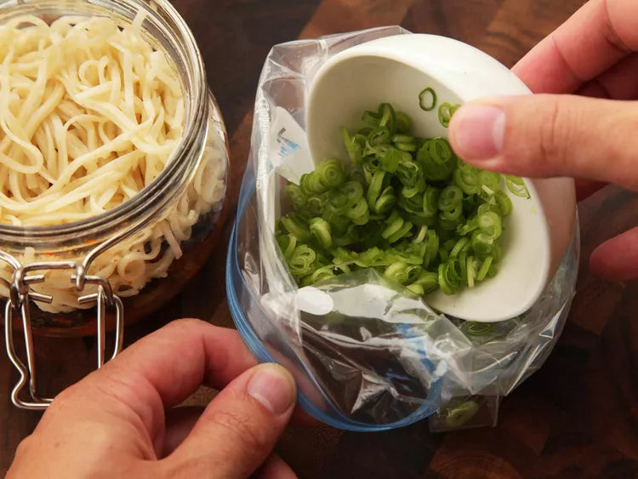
(1) What's the distance between the plastic zip bag @ column 363, row 310 and the white ceramic bowl @ column 452, row 85 (metres)?
Solution: 0.078 m
(2) What's the distance between the point at column 608, row 270 and the point at column 465, row 223 (metres)?
Solution: 0.071 m
(3) What's the distance between the point at column 484, row 311 and the point at column 407, row 142 (metres)?
Solution: 0.062 m
